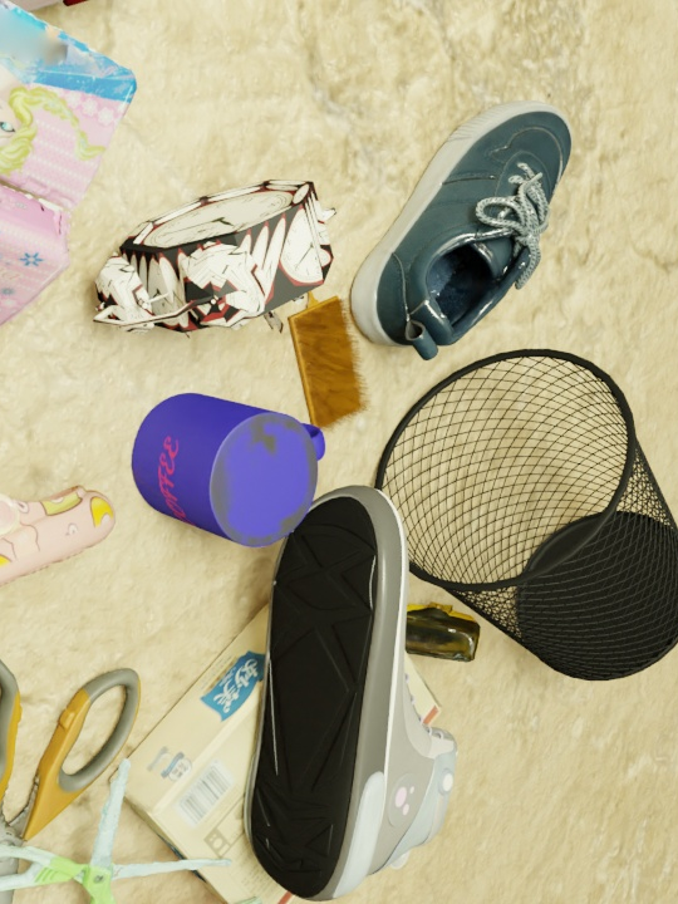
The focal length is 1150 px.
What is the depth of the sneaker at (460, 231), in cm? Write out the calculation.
Edge pixels: (553, 107), (394, 345)
Physical size parallel to the image plane ≈ 19.6 cm
Size in the image = sqrt((553 - 394)^2 + (345 - 107)^2) = 286 px
Depth = focal length * physical size / size in the image = 1150 * 19.6 / 286 = 78.8 cm
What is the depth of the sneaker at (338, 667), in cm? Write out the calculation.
Edge pixels: (377, 489), (324, 900)
Physical size parallel to the image plane ≈ 26.6 cm
Size in the image = sqrt((377 - 324)^2 + (900 - 489)^2) = 414 px
Depth = focal length * physical size / size in the image = 1150 * 26.6 / 414 = 73.9 cm
